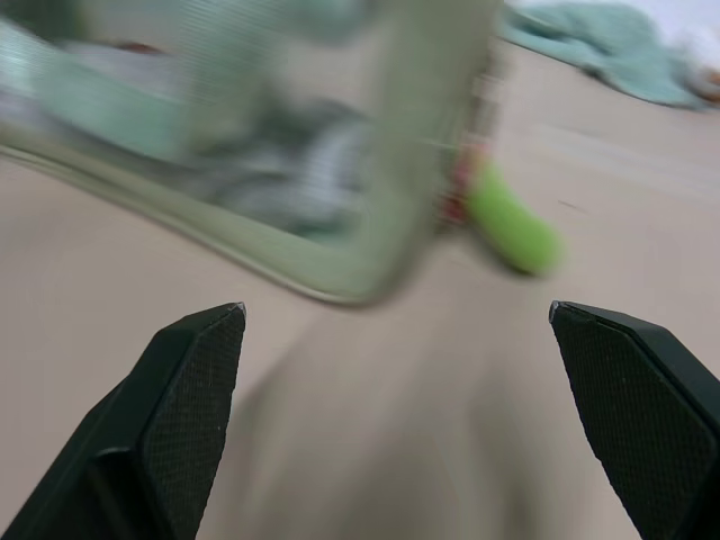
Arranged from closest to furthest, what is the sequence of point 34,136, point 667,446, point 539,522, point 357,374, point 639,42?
point 667,446, point 539,522, point 357,374, point 34,136, point 639,42

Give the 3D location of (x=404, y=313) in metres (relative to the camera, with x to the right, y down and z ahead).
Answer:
(0.020, 0.017, 0.176)

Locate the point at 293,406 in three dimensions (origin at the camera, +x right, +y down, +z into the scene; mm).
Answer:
(-20, 44, 142)

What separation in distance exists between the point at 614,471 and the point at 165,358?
0.079 metres

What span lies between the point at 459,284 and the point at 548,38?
0.432 meters

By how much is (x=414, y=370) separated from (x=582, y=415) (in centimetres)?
7.3

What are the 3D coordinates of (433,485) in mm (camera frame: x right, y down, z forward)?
(23, 63, 128)

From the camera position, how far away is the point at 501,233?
0.674ft

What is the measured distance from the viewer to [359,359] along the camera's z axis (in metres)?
0.159

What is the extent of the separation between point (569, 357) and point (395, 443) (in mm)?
65

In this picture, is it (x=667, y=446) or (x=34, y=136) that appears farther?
(x=34, y=136)

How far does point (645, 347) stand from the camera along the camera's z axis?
72 millimetres

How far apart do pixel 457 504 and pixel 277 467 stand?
0.052 metres

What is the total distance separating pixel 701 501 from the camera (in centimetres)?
6.2

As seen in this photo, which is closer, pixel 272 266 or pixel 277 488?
pixel 277 488

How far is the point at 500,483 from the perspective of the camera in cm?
12.8

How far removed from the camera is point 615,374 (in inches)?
3.03

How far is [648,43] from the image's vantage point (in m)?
0.443

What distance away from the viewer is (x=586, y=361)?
0.283ft

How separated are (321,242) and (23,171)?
15.5cm

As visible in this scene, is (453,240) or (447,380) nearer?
(447,380)

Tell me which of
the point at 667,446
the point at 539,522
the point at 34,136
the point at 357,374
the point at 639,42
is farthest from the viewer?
the point at 639,42

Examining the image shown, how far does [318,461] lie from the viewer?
13.0 centimetres
